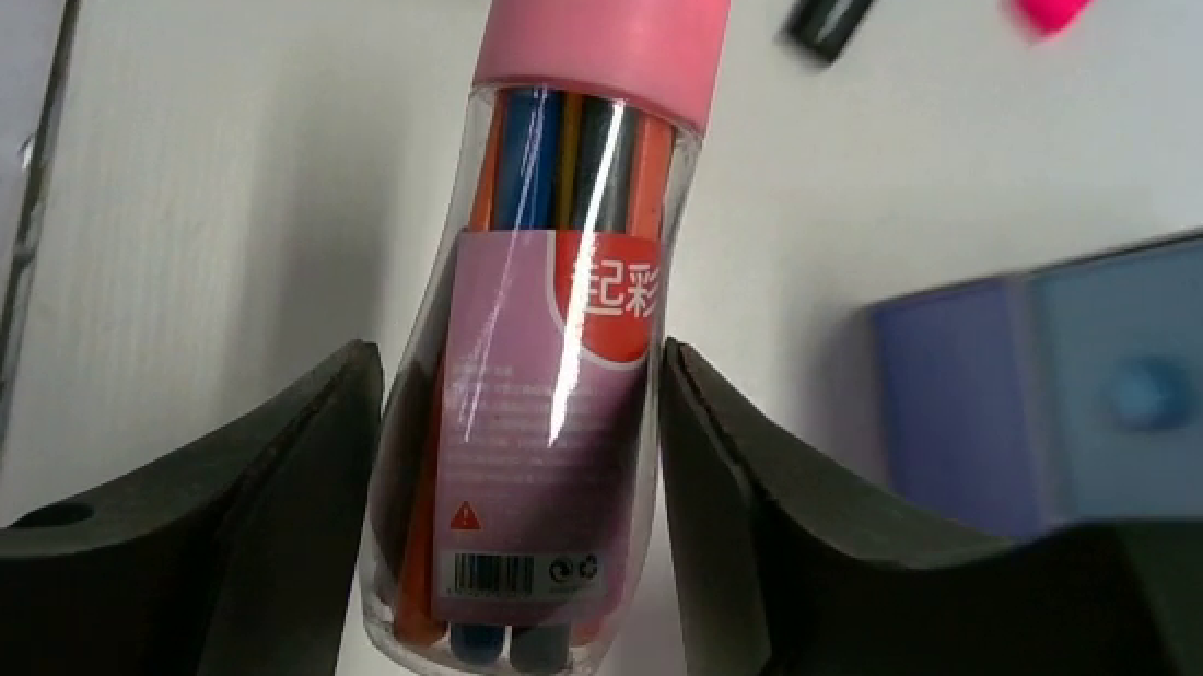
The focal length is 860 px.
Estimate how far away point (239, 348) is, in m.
0.279
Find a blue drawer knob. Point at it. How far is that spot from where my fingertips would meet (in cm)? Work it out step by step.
Where the fingertips would meet: at (519, 364), depth ≈ 14.9 cm
Blue drawer knob: at (1151, 388), depth ≈ 21.7 cm
Ahead = object depth − fingertip depth = 21.7 − 14.9 = 6.8 cm
Right of the fingertips ≈ 15.9 cm
Down from the fingertips ≈ 1.4 cm
Distance = √(ahead² + right² + down²) = √(6.8² + 15.9² + 1.4²) = 17.3 cm
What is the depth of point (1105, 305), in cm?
23.0
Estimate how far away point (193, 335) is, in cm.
27.6
